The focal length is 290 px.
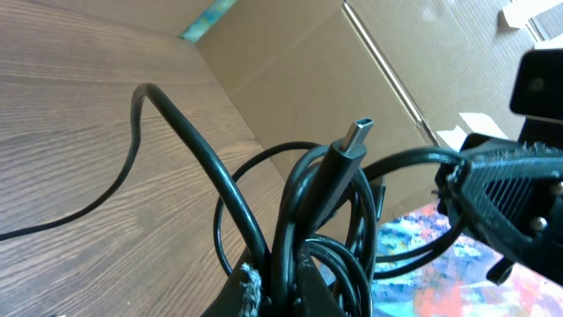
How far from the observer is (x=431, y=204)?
2.729 feet

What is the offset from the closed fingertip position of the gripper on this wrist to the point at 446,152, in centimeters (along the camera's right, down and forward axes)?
(8.0, -3.7, 4.1)

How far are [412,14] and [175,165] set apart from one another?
676 mm

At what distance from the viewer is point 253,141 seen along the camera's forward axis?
0.909 metres

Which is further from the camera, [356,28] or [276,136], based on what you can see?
[276,136]

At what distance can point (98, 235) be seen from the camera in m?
0.383

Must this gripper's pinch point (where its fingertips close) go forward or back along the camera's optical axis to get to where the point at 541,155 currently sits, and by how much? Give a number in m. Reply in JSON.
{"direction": "forward", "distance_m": 0.055}

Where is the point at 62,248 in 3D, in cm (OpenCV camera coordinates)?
(-26.5, 10.8, 34.2)

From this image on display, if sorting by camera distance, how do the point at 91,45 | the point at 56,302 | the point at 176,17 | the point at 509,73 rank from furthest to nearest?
the point at 176,17, the point at 509,73, the point at 91,45, the point at 56,302

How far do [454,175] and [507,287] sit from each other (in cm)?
94.0

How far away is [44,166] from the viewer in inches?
14.67

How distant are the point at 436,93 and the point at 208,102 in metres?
0.616

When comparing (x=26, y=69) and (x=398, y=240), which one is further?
(x=398, y=240)

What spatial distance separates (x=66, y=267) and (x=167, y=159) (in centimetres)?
26.1

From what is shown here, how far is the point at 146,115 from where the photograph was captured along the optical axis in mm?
577

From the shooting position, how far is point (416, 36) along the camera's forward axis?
72.5cm

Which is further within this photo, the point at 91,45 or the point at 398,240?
the point at 398,240

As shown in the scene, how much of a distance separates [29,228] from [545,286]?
3.728 ft

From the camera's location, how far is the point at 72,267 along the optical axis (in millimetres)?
340

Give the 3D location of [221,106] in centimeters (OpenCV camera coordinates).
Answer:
(-18.2, -15.4, 85.2)

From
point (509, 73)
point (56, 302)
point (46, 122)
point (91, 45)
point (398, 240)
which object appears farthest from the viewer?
point (398, 240)

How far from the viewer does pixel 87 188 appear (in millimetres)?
403

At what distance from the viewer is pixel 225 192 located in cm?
7.7

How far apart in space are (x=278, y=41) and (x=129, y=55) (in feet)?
1.325

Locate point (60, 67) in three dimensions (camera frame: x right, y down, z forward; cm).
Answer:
(-37.0, -15.2, 47.1)

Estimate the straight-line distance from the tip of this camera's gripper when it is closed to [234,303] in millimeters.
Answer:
38

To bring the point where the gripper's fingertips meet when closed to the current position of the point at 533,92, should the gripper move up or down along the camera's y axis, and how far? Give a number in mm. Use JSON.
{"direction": "up", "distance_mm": 76}
